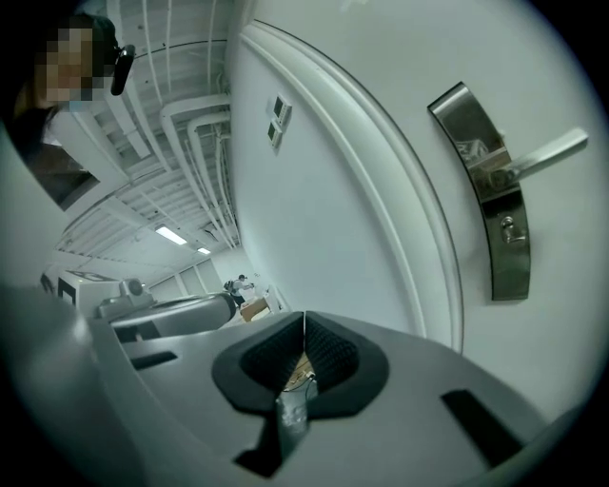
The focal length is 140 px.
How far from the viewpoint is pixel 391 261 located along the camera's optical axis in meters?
0.30

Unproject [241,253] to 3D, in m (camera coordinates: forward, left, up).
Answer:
(3.988, 1.867, -0.334)

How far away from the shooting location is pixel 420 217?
0.21 meters

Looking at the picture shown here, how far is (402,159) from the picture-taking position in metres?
0.20

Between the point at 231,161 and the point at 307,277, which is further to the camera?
the point at 231,161

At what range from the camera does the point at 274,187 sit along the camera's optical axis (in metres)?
0.69

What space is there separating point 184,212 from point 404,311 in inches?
124.38

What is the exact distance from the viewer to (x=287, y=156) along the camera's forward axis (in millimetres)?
481

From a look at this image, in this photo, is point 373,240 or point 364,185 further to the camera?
point 373,240

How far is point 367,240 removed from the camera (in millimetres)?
343

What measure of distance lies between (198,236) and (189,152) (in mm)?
2539

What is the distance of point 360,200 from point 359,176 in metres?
0.06

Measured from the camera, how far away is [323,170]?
37.1 centimetres

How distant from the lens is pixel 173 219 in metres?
2.07

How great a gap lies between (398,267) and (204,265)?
481.5 centimetres

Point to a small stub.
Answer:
(510, 228)

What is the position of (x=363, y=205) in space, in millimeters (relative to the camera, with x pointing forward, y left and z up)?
(313, -132, 83)
